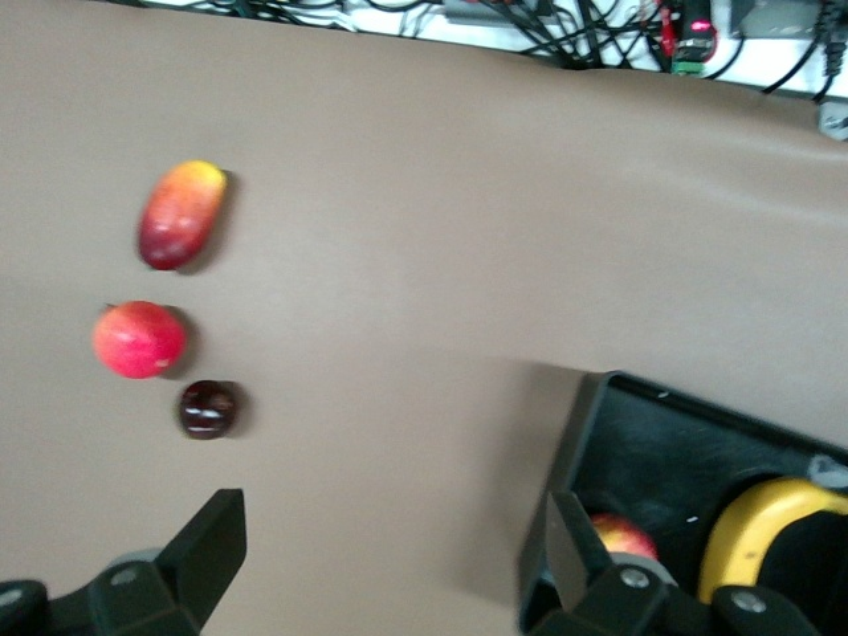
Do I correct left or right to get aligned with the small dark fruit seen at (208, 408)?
left
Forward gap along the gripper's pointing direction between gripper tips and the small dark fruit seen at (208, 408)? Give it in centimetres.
33.5 cm
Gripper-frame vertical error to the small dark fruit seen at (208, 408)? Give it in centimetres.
down: 5.1 cm
